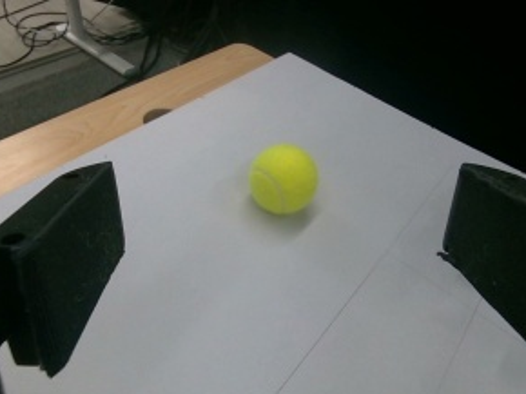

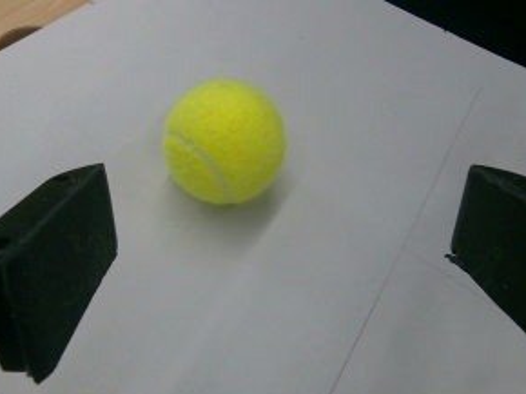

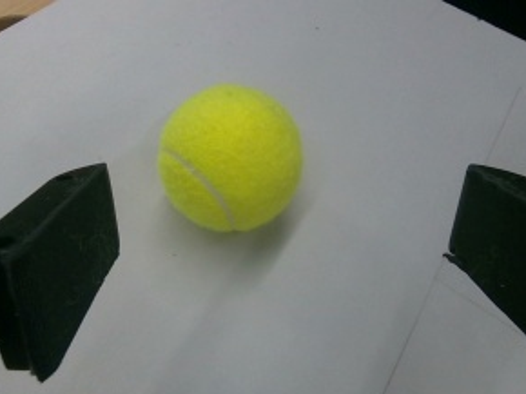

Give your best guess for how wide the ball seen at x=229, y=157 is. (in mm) Roughly 62 mm.
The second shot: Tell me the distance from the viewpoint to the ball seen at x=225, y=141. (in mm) It's about 187 mm away.
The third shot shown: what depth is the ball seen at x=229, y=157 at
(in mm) 154 mm or so.
